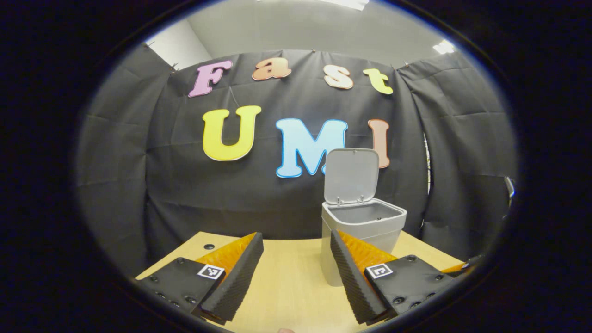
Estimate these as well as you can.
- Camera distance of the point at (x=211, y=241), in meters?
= 0.635
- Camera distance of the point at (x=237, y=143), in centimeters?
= 73.7
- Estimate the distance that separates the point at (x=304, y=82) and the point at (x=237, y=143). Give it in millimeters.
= 592
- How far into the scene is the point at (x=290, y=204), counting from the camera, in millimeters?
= 759
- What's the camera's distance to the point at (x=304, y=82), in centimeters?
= 77.1
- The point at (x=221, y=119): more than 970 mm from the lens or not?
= no
